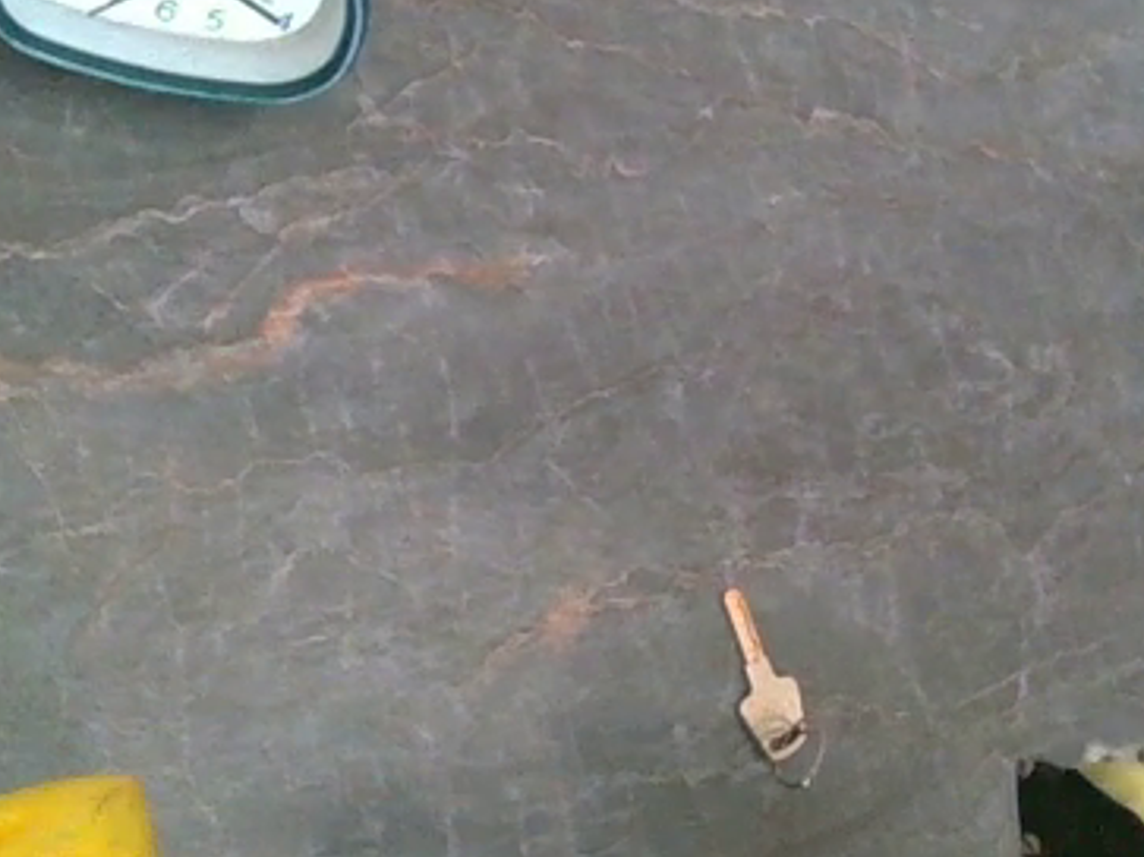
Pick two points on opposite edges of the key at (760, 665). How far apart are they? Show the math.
Physical size ≈ 5.2 cm
Edges: (742, 593), (784, 761)
Size in pixels = √((784 − 742)² + (761 − 593)²) = 173 px
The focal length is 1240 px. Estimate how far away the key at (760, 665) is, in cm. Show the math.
Distance from the camera = focal length × physical size ÷ size in pixels = 1240 × 5.2 ÷ 173 = 37.3 cm
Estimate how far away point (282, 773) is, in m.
0.298
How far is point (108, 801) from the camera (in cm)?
8.8
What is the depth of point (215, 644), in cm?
29.5
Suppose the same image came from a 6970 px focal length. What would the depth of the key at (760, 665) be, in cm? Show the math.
Distance from the camera = focal length × physical size ÷ size in pixels = 6970 × 5.2 ÷ 173 = 209.5 cm
